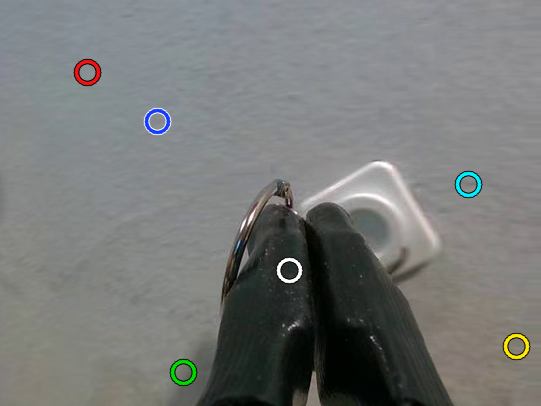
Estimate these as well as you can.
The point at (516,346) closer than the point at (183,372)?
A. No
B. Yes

B

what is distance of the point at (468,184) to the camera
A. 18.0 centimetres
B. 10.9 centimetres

B

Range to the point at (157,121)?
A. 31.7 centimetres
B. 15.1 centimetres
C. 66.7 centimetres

B

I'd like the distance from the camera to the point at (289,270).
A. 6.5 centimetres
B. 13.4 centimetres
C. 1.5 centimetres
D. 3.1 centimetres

A

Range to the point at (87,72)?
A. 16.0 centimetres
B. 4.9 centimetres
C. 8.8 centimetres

A

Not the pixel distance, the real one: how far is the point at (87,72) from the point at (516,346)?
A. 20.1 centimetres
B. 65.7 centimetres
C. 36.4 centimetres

A

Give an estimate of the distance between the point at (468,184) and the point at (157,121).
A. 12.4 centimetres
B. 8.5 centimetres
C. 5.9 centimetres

A

